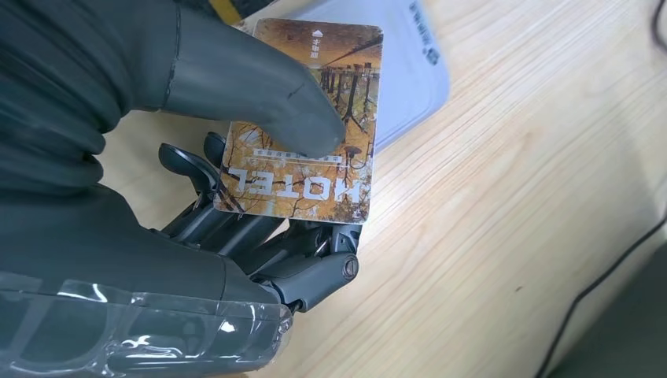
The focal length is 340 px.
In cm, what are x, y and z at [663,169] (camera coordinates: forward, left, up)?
(36.2, -35.7, 2.6)

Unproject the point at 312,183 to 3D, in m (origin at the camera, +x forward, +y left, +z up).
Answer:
(0.122, 0.007, 0.004)

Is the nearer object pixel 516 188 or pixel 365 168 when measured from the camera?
pixel 365 168

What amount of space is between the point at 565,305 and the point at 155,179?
0.378m

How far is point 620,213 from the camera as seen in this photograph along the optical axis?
0.344 meters

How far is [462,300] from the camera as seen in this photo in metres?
0.280

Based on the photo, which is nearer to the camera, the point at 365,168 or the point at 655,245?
the point at 365,168

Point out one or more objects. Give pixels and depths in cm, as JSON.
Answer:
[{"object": "card", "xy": [303, 187], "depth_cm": 12.2}]

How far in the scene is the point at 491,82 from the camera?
0.859ft

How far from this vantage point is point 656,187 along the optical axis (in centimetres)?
36.2

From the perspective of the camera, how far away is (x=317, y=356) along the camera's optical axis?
23.9cm

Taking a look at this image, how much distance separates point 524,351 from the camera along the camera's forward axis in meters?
0.317

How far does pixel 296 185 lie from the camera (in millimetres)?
123

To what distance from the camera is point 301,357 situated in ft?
0.770

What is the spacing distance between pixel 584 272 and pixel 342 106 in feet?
1.124

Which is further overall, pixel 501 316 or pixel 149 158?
pixel 501 316

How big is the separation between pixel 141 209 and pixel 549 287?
13.73 inches
